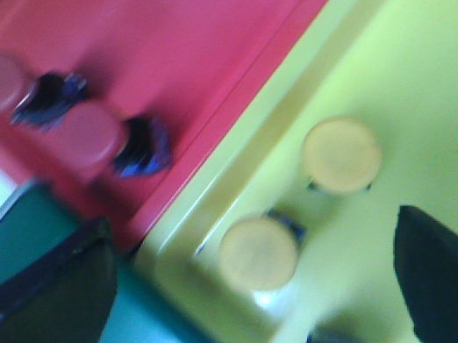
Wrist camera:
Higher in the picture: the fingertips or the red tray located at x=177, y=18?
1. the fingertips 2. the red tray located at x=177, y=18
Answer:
2
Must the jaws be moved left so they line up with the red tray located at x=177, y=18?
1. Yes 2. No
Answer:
1
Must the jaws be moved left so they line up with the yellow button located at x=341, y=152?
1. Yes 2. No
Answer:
2
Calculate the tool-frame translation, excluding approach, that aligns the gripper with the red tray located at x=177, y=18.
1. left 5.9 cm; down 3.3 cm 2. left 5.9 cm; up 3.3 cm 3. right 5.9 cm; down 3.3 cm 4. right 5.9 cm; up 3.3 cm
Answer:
2
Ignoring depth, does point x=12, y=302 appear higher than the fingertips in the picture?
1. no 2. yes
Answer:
1
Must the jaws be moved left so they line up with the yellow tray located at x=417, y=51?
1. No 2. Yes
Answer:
1
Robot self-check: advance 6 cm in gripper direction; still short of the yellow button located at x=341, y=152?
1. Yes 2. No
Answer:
1
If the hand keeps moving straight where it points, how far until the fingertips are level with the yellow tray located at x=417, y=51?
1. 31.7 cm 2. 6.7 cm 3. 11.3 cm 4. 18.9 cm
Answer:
4
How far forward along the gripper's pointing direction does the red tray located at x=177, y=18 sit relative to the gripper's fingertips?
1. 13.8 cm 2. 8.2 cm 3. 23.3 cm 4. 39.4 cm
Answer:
3
